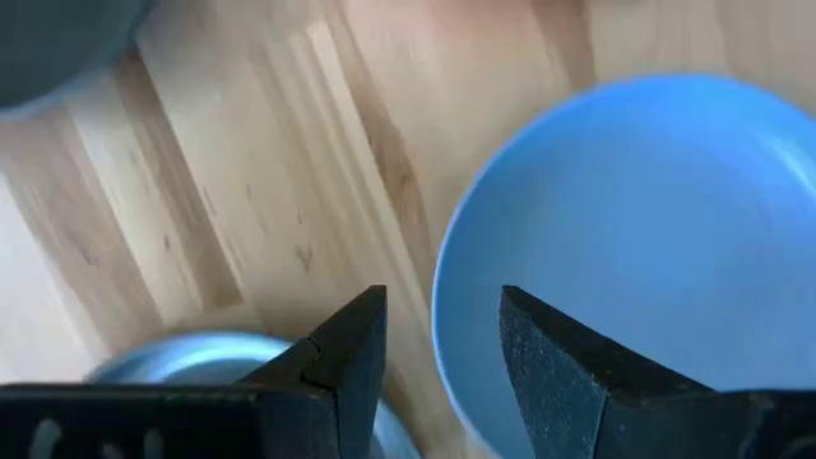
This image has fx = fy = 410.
[request] If you read the photo like a line of English text, does the dark grey plate at (64, 36) come after or before the middle?
A) after B) before
[reply] B
[request] To set a cup down right next to the dark grey plate at (64, 36), which side of the image should it go on, left or right?
A) right B) left
[reply] B
